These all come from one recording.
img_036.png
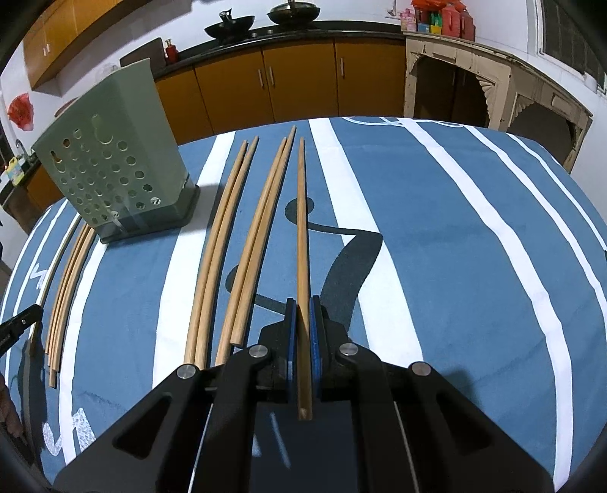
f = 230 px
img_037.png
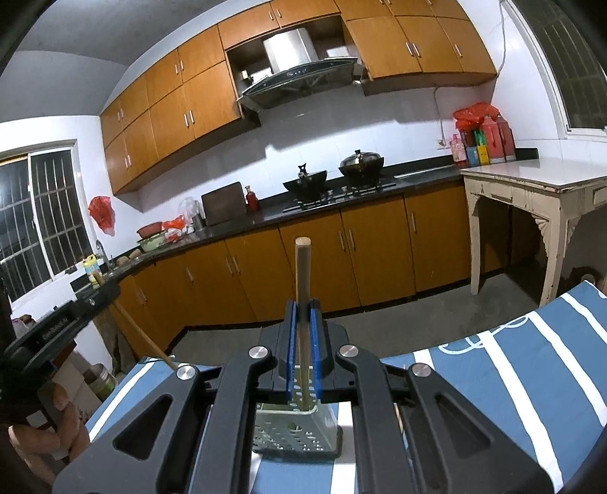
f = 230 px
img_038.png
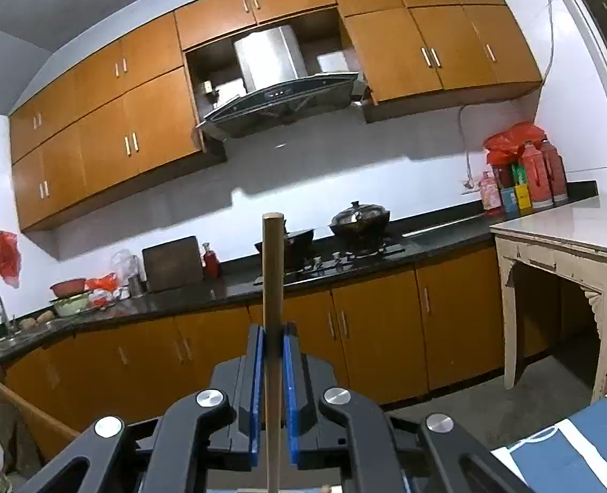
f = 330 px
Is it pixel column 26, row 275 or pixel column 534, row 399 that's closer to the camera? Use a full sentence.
Checking pixel column 26, row 275 against pixel column 534, row 399, the one with less depth is pixel column 534, row 399.

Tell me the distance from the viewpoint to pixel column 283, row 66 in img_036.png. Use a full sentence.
Looking through the camera, pixel column 283, row 66 in img_036.png is about 0.975m away.

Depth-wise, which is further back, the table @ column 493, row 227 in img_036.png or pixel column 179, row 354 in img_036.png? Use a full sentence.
Of the pair the table @ column 493, row 227 in img_036.png and pixel column 179, row 354 in img_036.png, the one farther out is the table @ column 493, row 227 in img_036.png.

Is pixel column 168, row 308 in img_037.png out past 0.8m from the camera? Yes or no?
yes

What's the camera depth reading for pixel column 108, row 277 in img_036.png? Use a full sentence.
The z-distance from the camera to pixel column 108, row 277 in img_036.png is 0.160m.

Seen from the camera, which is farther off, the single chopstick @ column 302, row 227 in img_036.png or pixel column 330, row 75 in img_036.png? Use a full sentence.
Seen from the camera, of the single chopstick @ column 302, row 227 in img_036.png and pixel column 330, row 75 in img_036.png the further one is pixel column 330, row 75 in img_036.png.

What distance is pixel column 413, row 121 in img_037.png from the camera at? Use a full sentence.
The range from the camera to pixel column 413, row 121 in img_037.png is 1.544m.

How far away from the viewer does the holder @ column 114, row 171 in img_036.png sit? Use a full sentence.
The holder @ column 114, row 171 in img_036.png lies at roughly 0.133m from the camera.

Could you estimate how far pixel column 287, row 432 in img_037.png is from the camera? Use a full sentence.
Pixel column 287, row 432 in img_037.png appears at a camera distance of 0.195m.

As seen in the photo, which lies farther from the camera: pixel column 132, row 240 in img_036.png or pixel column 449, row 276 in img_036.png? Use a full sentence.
Of pixel column 132, row 240 in img_036.png and pixel column 449, row 276 in img_036.png, the camera is farther from pixel column 132, row 240 in img_036.png.

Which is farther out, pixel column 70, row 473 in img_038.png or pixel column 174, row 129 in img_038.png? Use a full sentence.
Out of pixel column 70, row 473 in img_038.png and pixel column 174, row 129 in img_038.png, the one further from the camera is pixel column 174, row 129 in img_038.png.

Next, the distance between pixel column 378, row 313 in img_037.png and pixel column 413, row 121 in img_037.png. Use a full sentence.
distance from pixel column 378, row 313 in img_037.png to pixel column 413, row 121 in img_037.png is roughly 1.502m

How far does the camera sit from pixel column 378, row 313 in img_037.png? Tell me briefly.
Pixel column 378, row 313 in img_037.png sits 1.463m from the camera.

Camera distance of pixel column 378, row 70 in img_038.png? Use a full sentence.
The camera depth at pixel column 378, row 70 in img_038.png is 1.489m.

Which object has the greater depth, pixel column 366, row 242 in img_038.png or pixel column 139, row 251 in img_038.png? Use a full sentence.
Seen from the camera, of pixel column 366, row 242 in img_038.png and pixel column 139, row 251 in img_038.png the further one is pixel column 139, row 251 in img_038.png.

